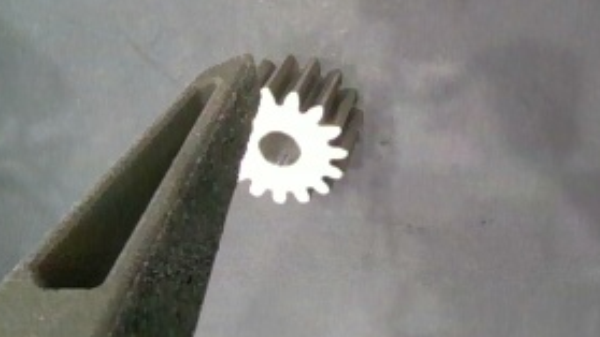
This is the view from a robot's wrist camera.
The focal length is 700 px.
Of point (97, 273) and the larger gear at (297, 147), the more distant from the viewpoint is the larger gear at (297, 147).
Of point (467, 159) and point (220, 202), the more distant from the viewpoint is point (467, 159).
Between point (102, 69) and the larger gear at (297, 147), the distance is 3.5 inches.
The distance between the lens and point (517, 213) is 11.5 inches.
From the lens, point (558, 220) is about 11.3 inches away.
